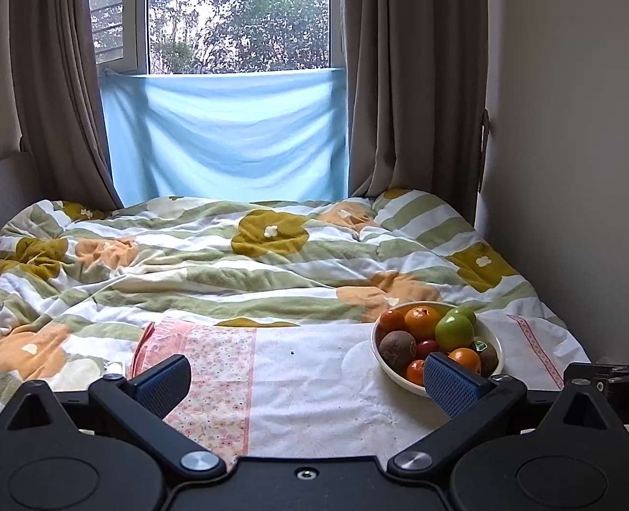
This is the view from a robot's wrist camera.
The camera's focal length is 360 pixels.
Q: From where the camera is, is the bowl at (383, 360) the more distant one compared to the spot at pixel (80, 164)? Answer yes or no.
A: No.
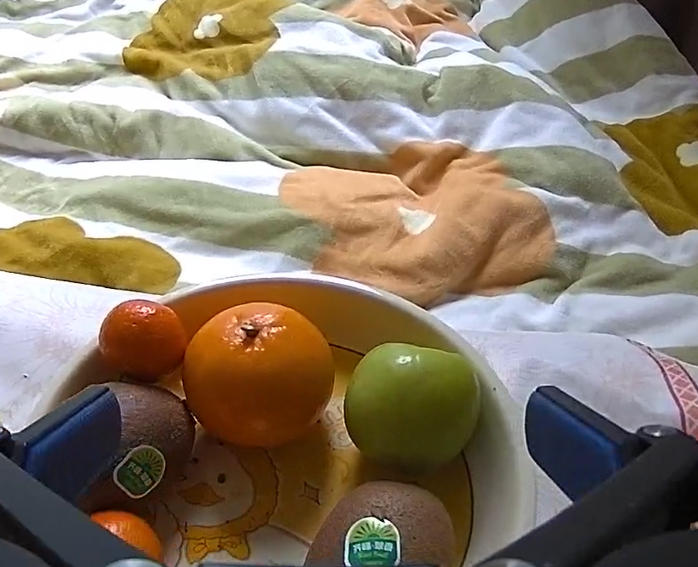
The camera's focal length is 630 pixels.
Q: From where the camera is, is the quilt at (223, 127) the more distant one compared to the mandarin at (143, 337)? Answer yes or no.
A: Yes.
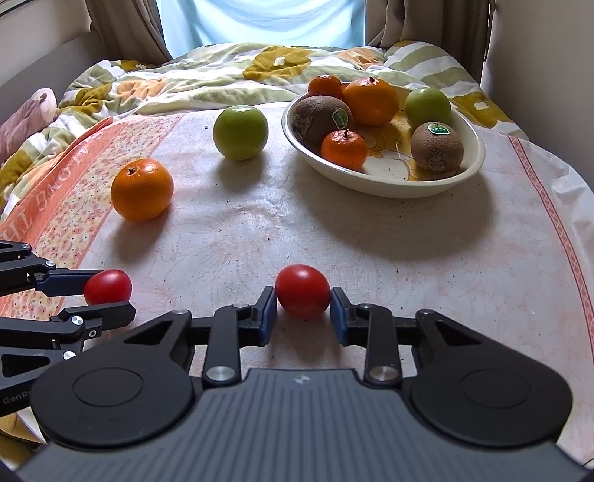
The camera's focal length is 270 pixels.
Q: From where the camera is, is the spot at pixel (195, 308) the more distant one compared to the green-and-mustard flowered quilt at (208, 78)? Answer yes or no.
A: No.
